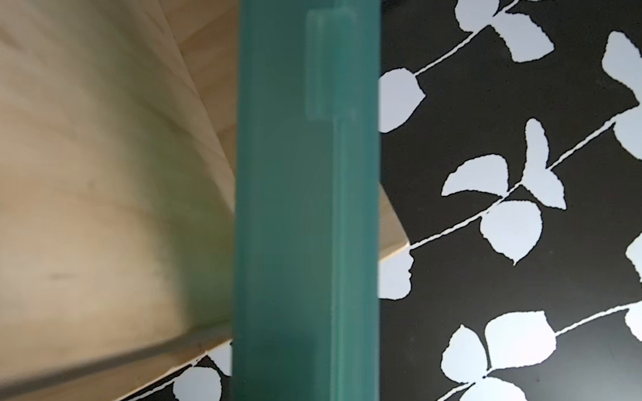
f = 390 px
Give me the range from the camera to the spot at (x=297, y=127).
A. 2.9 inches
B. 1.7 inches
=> A. 2.9 inches
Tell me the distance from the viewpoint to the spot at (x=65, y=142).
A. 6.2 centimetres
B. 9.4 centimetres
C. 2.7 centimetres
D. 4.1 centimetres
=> A. 6.2 centimetres
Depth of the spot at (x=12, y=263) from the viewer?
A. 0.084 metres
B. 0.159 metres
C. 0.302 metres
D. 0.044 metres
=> D. 0.044 metres
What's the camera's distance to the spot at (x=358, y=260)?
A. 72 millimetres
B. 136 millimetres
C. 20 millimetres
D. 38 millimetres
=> A. 72 millimetres
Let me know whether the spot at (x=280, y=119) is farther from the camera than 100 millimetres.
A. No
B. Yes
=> A. No
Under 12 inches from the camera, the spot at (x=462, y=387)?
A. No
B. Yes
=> A. No
